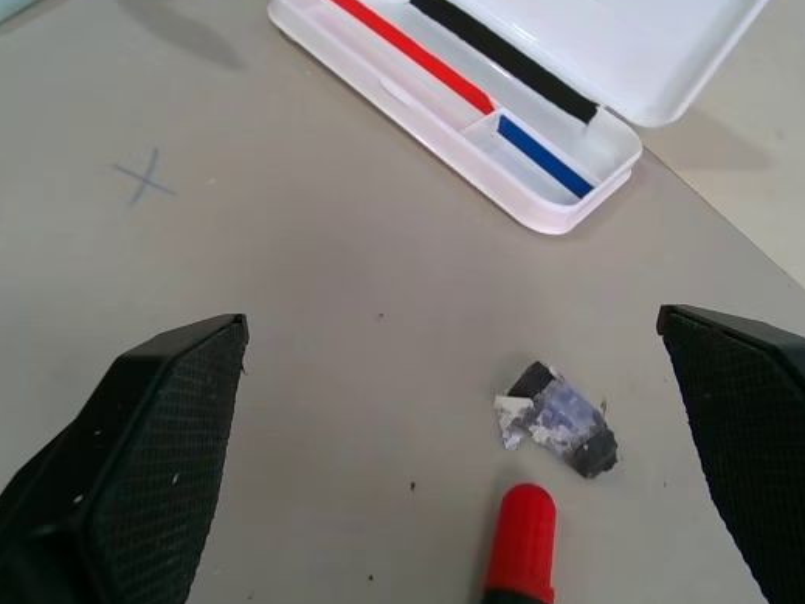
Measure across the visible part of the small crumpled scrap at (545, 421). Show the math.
Actual size ≈ 4.1 cm
Opposite edges: (508, 389), (603, 472)
Size in the image = sqrt((603 - 508)^2 + (472 - 389)^2) = 126 px
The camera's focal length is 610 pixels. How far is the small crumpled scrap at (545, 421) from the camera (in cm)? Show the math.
Depth = focal length * actual size / size in the image = 610 * 4.1 / 126 = 19.8 cm
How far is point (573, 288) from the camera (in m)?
0.258
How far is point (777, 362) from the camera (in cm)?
7.3
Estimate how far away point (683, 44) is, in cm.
28.1
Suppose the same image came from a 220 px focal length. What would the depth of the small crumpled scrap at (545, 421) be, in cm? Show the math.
Depth = focal length * actual size / size in the image = 220 * 4.1 / 126 = 7.2 cm
